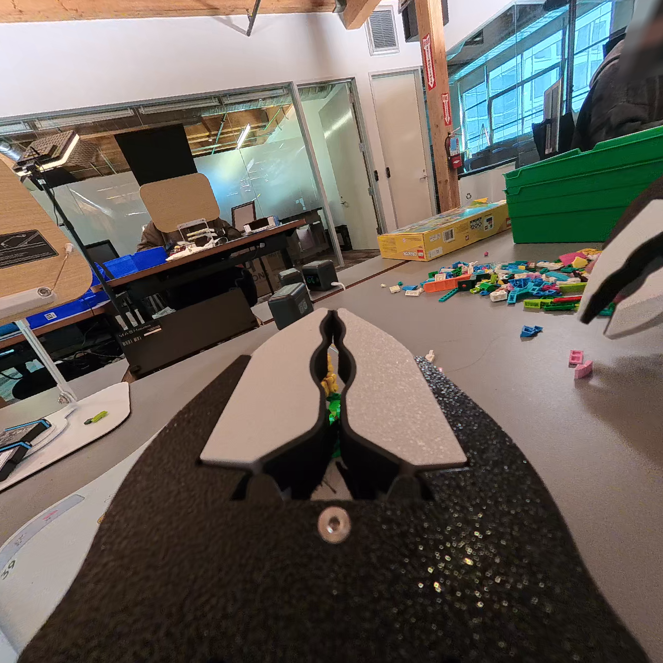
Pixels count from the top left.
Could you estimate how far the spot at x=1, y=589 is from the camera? Approximately 0.17 m
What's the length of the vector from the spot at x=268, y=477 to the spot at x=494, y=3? Approximately 5.61 m
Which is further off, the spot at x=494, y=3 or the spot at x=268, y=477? The spot at x=494, y=3
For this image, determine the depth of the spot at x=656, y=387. Approximately 0.18 m
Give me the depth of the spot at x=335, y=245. Approximately 4.33 m
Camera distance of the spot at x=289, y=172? Approximately 3.85 m
